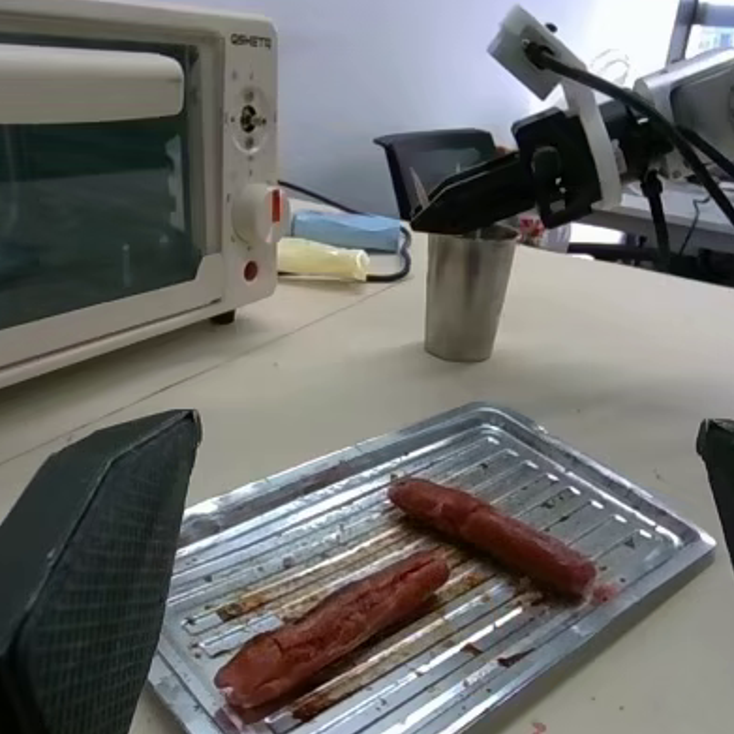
> Figure out the length of the cup.
3.4 inches
> Give me the width of the cup, please.
2.0 inches
> Please work out how wide the sausage at (280,659) is.
0.7 inches
> Which one's nearer, the sausage at (280,659) or the cup?
the sausage
